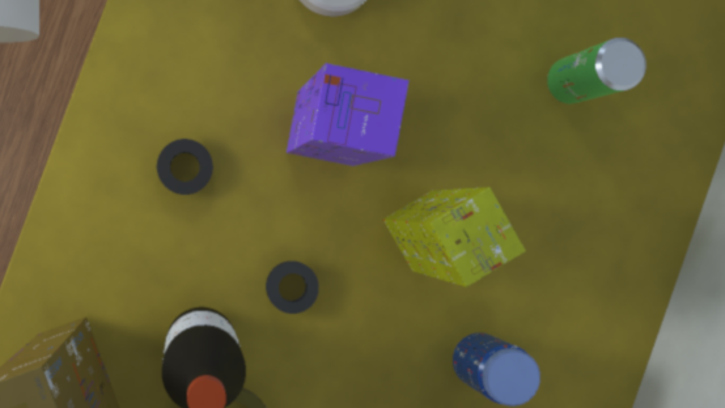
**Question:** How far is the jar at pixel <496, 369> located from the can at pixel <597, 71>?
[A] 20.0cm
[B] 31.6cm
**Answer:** B

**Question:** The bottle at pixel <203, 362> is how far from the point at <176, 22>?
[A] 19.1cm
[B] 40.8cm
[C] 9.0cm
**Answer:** B

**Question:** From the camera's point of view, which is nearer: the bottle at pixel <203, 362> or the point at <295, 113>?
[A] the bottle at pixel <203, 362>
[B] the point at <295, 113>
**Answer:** A

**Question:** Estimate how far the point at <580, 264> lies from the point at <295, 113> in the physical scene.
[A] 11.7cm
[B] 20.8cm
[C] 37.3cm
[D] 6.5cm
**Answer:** C

